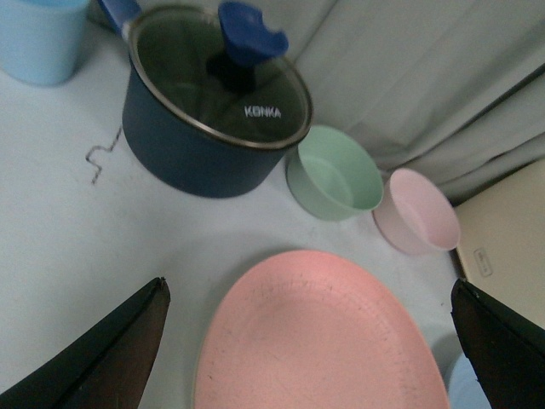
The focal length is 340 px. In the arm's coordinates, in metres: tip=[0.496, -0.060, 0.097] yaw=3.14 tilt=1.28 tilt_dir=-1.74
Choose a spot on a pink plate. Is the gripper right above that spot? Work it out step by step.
Pink plate: pixel (309, 332)
Going straight down, the gripper lands at: (150, 396)
Offset right in the picture: about 0.117 m
Offset up in the picture: about 0.060 m
Picture right, in the arm's axes = (cos(yaw), sin(yaw)) = (cos(3.14), sin(3.14)) = (-1.000, 0.002)
Picture up, in the arm's axes = (-sin(yaw), cos(yaw)) = (-0.002, -1.000)
Move = offset right * picture right + offset up * picture up = 0.117 * (-1.000, 0.002) + 0.060 * (-0.002, -1.000) = (-0.117, -0.060) m
New position = tip + move = (0.496, -0.060) + (-0.117, -0.060) = (0.379, -0.120) m
Distance to move = sqrt((-0.117)^2 + (-0.060)^2) = 0.131 m
Lined up (within 0.02 m)? 0.131 >= 0.02, so no
